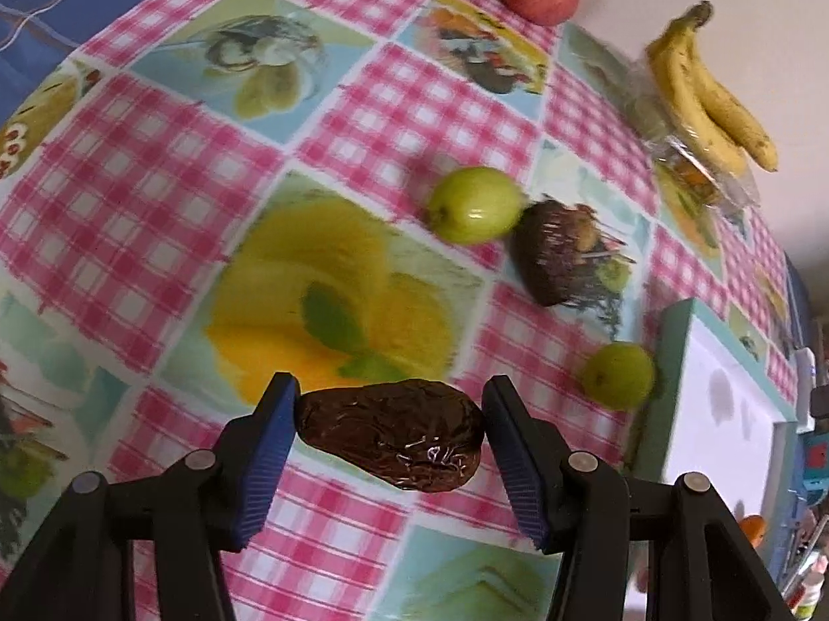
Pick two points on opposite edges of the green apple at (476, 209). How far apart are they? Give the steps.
Actual size ≈ 3.7 cm
Opposite edges: (476, 166), (476, 243)
Size in pixels = 243 - 166 = 77 px
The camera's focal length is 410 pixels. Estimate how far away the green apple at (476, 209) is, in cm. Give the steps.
Distance from the camera = focal length × actual size / size in pixels = 410 × 3.7 / 77 = 19.7 cm
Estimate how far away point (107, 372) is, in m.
0.136
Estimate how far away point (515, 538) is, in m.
0.166
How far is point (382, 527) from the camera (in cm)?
15.0
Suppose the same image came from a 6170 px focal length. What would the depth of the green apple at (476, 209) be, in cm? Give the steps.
Distance from the camera = focal length × actual size / size in pixels = 6170 × 3.7 / 77 = 296.5 cm
